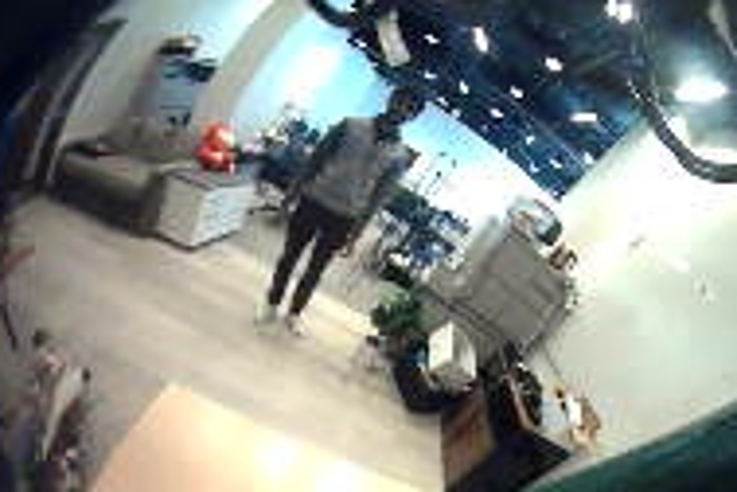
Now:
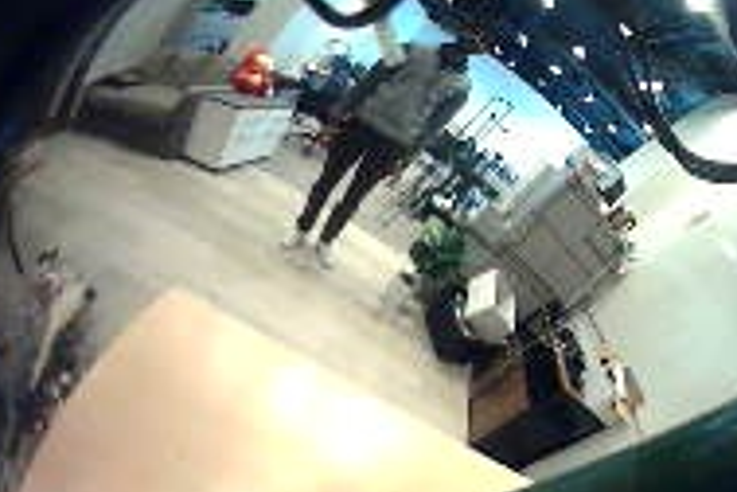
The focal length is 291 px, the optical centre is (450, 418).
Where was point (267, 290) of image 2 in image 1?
[244, 364]
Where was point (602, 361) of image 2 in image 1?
[558, 394]
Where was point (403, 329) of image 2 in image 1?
[372, 389]
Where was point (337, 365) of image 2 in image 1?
[314, 428]
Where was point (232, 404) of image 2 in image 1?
[227, 475]
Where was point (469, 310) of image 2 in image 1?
[432, 363]
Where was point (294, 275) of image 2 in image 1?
[268, 346]
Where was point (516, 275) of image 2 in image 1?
[472, 325]
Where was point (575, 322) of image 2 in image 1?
[531, 361]
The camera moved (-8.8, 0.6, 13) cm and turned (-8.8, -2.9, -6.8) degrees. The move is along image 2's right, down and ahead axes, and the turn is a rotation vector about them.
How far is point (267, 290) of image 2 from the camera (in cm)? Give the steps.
Same point in image 1: (244, 364)
Lens distortion: too large to triangulate
Depth by eye ≈ 133.5 cm
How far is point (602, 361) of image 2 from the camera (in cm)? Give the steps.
Same point in image 1: (558, 394)
Lens distortion: too large to triangulate
Depth by eye ≈ 148.6 cm
